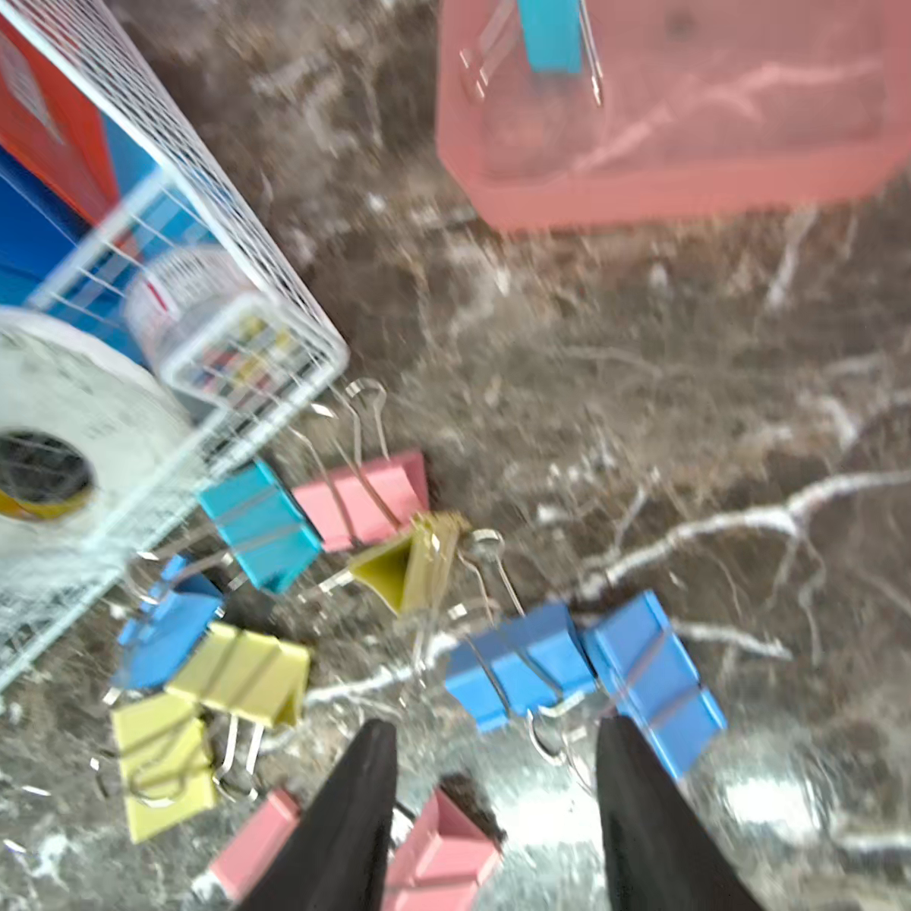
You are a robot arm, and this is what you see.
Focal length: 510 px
### Which way, leftward or rightward in the camera's view, must the blue clip seen at <633, 647> be slid to knock into the pink clip seen at <395, 476>?
leftward

### If the pink clip seen at <395, 476> drifted to the left in the image, would it gain clearance from the blue clip seen at <633, 647>?
yes

